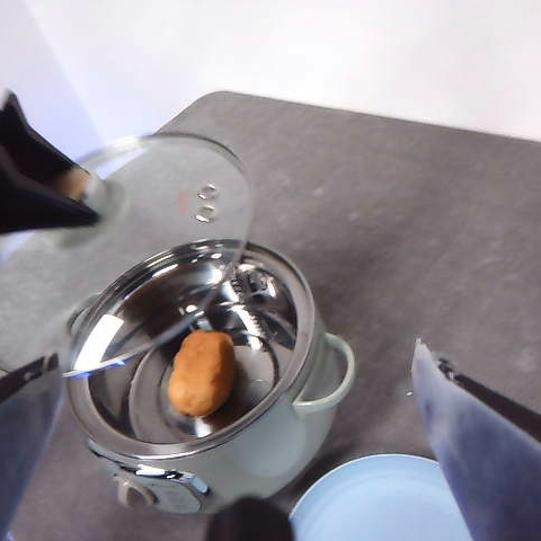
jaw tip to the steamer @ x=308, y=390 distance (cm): 29.0
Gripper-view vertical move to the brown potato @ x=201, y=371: down
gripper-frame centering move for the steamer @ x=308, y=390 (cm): right by 5.4, down by 16.7
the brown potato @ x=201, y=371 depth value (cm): 47.0
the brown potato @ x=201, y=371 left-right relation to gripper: left
